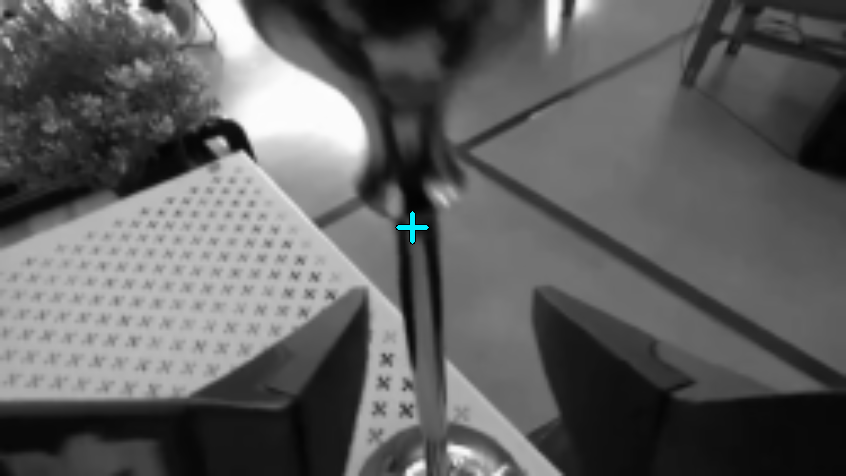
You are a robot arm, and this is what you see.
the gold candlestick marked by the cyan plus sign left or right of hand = left
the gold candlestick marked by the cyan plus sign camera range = 6.3 centimeters
